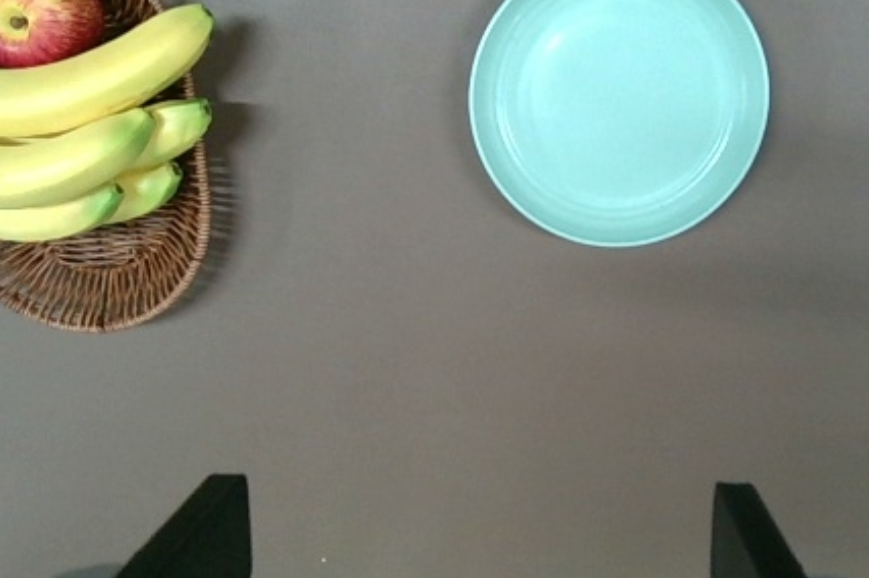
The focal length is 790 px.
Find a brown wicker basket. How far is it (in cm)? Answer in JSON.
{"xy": [106, 279], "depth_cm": 58.9}
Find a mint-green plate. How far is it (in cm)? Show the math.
Position in the image: (617, 76)
Endpoints: (471, 95), (768, 95)
Size in the image = 768 - 471 = 297 px
True size: about 20.1 cm
Depth = focal length * true size / size in the image = 790 * 20.1 / 297 = 53.5 cm
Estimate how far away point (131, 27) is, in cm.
53.4
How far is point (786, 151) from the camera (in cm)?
55.8
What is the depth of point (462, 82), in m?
0.554
